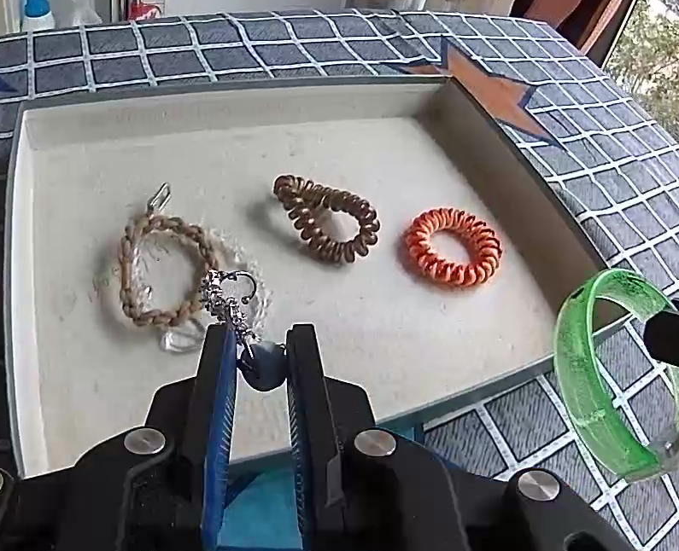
What depth would a depth sensor at the camera report for pixel x=246, y=183, in cm? Digits only.

28.7

Depth estimate for pixel x=652, y=256, please. In cm, please. Digits only.

34.5

Which one is more distant from the lens: pixel x=332, y=339 or pixel x=584, y=356?

pixel x=332, y=339

If you measured from the camera, would pixel x=356, y=547 or pixel x=628, y=223 be closer?

pixel x=356, y=547

camera to pixel x=197, y=415 distance pls
In cm, please. Digits only.

8.6

